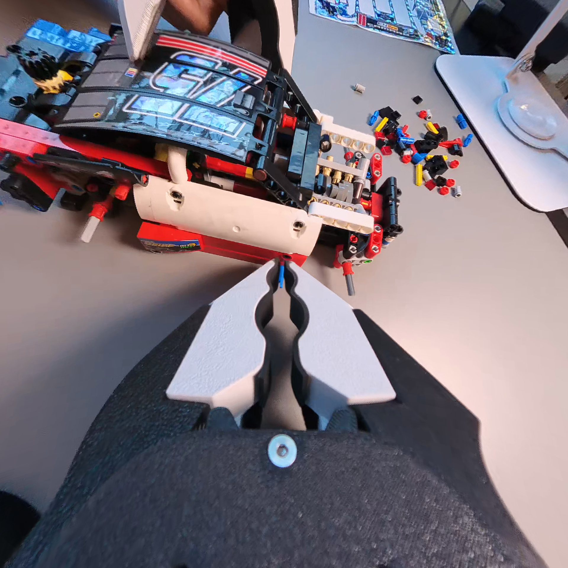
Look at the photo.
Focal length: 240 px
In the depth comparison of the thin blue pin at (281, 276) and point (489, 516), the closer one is point (489, 516).
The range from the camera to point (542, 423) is 17.0 centimetres.
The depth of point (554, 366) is 18.8 centimetres.
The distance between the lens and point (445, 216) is 21.5 centimetres.
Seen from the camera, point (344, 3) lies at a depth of 29.0 centimetres.
